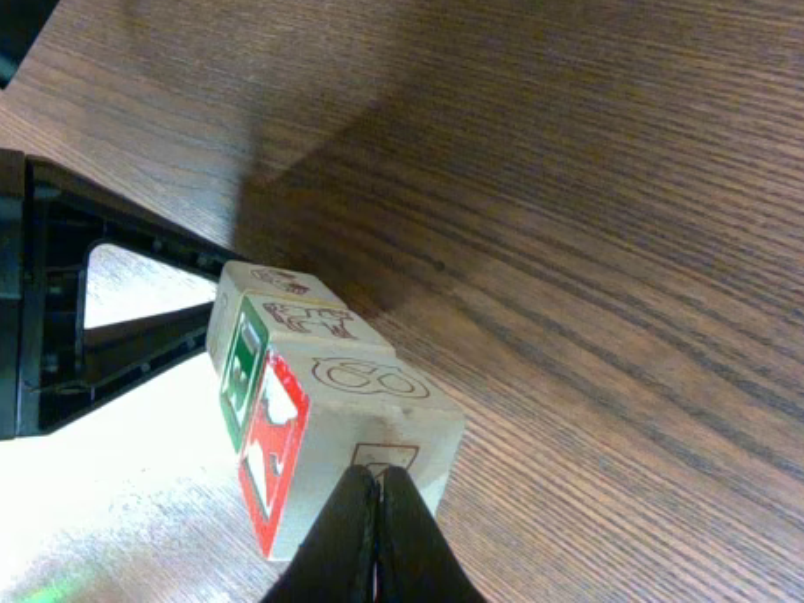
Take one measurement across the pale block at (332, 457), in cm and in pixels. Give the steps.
True size: about 3.9 cm
Edge pixels: (247, 435), (443, 486)
Apparent size = sqrt((443 - 247)^2 + (486 - 435)^2) = 203 px
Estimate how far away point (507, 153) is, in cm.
14.9
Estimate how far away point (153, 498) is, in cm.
23.4
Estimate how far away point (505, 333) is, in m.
0.152
